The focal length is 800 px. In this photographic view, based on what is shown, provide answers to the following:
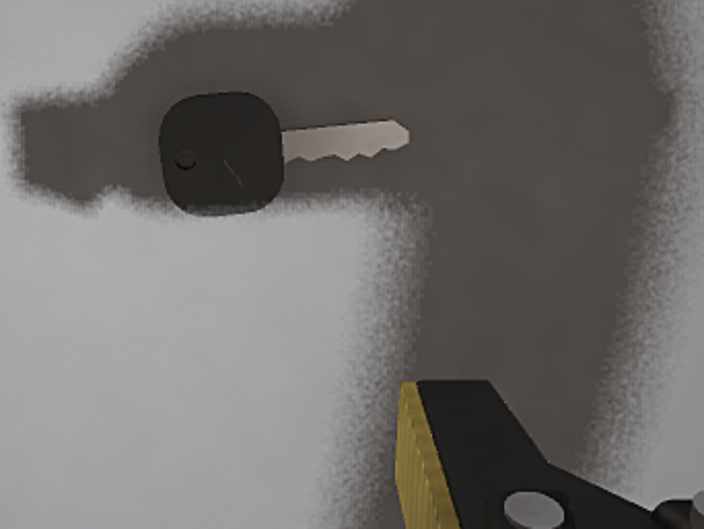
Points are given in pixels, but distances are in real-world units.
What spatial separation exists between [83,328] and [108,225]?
0.023 metres

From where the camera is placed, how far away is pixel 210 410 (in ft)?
0.575

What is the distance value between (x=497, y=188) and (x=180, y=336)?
2.91 inches

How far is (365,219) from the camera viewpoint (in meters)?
0.168

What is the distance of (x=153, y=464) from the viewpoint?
0.177 metres

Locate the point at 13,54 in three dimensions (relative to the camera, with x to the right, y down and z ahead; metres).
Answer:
(-0.063, -0.039, 0.144)

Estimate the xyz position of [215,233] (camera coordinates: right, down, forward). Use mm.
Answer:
(-28, -6, 163)

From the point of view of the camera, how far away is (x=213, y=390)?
0.570ft

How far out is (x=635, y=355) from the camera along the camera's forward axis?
19.1 cm

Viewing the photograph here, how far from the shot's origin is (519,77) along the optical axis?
0.540 ft

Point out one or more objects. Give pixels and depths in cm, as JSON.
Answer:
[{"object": "key", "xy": [250, 151], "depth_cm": 15.5}]

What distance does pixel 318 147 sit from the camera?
0.158 meters

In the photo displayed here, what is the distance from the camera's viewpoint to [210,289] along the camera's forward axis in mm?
166
